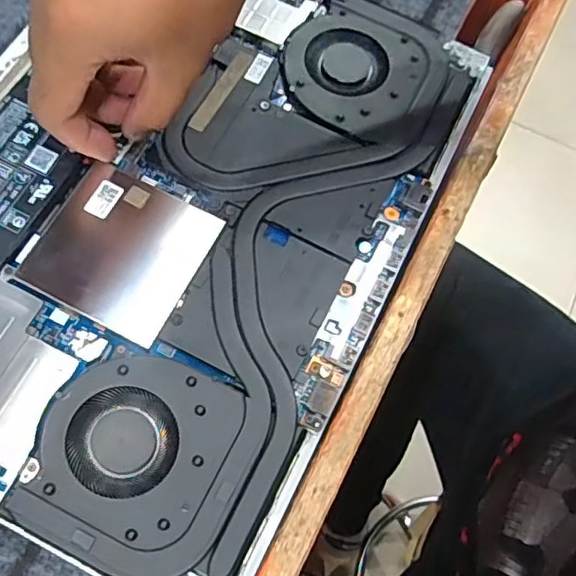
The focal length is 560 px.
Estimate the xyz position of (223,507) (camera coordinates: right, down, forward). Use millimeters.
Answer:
(-28, 94, 228)

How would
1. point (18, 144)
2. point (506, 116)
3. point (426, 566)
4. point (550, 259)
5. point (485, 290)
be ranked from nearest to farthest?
point (18, 144) → point (506, 116) → point (426, 566) → point (485, 290) → point (550, 259)

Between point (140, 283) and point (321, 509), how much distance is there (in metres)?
0.140

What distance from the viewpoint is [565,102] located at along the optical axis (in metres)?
1.403

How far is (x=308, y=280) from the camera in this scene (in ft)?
0.926

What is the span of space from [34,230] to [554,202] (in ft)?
4.449

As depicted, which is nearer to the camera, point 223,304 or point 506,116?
point 223,304

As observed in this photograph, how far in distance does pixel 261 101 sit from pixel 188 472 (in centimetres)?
20.5

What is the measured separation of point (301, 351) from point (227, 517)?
0.083 meters

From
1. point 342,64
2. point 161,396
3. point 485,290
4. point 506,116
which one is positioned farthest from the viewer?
point 485,290

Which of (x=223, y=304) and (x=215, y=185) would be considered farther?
(x=215, y=185)

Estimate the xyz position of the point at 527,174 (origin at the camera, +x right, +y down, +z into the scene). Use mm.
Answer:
(550, -254, 1404)

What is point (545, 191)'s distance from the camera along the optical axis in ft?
4.599

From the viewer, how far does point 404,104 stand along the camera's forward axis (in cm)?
33.5

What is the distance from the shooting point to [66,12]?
21.3 centimetres

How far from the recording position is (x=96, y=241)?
0.895ft

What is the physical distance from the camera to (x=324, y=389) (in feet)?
0.864

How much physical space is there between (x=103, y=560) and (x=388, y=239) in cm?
20.7

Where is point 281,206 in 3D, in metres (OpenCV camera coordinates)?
(-0.005, -0.041, 0.298)

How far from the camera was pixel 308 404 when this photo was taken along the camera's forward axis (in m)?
0.260

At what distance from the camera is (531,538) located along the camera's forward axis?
32.8cm

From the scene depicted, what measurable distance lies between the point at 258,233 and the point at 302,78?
0.101 m
